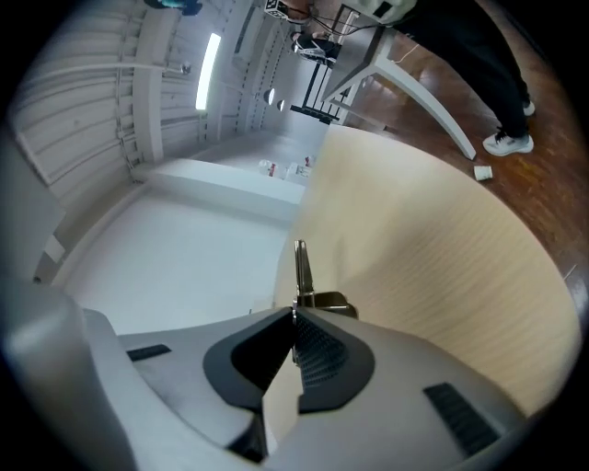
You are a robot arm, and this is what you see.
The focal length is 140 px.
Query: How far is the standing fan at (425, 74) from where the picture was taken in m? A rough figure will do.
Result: no standing fan in view
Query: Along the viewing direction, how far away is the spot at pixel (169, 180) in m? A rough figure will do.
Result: about 1.1 metres
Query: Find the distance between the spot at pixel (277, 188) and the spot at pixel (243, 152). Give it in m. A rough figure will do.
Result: about 1.6 metres
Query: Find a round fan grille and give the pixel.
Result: no round fan grille in view
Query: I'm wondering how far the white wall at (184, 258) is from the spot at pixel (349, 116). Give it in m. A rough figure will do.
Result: about 3.1 metres
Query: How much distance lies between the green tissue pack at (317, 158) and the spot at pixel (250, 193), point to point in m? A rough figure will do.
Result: green tissue pack not visible
